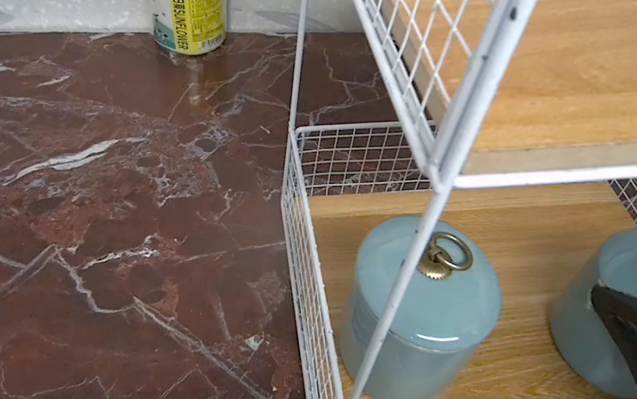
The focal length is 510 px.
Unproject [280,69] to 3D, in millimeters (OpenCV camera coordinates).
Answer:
(-44, -135, 546)

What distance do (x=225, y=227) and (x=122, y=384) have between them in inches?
5.26

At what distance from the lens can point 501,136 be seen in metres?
0.14

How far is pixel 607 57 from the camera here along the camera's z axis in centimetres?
16.3

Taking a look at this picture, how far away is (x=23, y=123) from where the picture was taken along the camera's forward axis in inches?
17.74

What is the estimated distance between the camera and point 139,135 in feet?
1.51

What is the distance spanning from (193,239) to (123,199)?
0.07 meters

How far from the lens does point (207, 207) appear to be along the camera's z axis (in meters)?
0.42

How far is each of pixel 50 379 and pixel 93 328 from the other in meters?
0.04

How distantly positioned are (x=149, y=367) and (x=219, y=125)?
225mm

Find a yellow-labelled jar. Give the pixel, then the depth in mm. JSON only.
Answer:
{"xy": [186, 0], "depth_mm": 493}

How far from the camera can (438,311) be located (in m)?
0.27

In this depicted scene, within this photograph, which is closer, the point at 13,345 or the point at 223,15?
the point at 13,345

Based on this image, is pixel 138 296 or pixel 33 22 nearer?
pixel 138 296

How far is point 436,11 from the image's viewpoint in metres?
0.16

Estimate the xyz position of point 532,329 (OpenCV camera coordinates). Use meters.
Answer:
(0.150, 0.085, 0.379)

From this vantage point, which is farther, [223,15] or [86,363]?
[223,15]

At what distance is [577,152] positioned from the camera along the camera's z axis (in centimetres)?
14.0
